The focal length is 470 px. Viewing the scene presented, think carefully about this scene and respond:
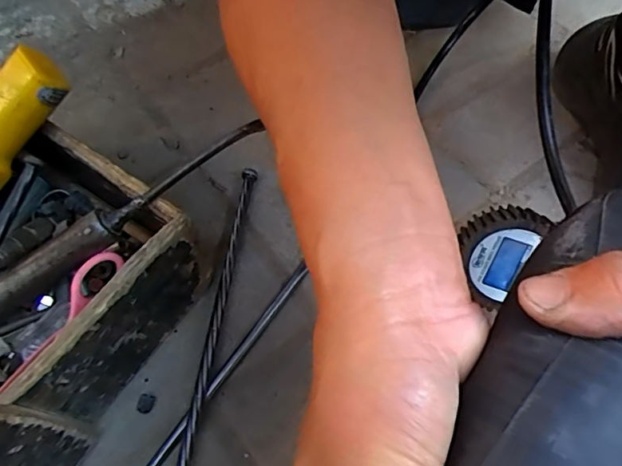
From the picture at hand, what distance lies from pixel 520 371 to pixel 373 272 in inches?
2.05

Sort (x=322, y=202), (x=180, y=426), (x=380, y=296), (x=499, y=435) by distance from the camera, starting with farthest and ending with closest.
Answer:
(x=180, y=426), (x=322, y=202), (x=380, y=296), (x=499, y=435)

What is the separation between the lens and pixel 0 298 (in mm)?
299

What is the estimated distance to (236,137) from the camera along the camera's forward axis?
12.01 inches

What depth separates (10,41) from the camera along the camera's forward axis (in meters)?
0.547

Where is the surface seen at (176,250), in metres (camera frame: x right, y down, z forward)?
(-0.087, 0.011, 0.301)

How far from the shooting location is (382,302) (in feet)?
0.504

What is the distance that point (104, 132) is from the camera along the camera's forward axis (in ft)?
1.495

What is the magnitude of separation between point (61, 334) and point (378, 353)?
0.642 feet

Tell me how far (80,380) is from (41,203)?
0.161 meters

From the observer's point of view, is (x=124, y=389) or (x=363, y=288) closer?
(x=363, y=288)

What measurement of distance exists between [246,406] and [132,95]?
0.331 metres

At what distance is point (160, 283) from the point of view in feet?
1.007

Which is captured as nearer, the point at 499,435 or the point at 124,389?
the point at 499,435

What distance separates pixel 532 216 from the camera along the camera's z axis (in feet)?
1.068

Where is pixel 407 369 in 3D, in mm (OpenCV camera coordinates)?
(28, 41, 142)

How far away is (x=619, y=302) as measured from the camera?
139 millimetres

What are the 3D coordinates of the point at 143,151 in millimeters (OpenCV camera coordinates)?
(-161, -79, 447)

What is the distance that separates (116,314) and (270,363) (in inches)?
4.97

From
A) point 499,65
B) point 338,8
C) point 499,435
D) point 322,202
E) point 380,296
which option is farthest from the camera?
point 499,65

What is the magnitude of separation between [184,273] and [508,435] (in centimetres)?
24.4

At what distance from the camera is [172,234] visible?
293mm

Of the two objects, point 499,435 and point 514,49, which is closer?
point 499,435
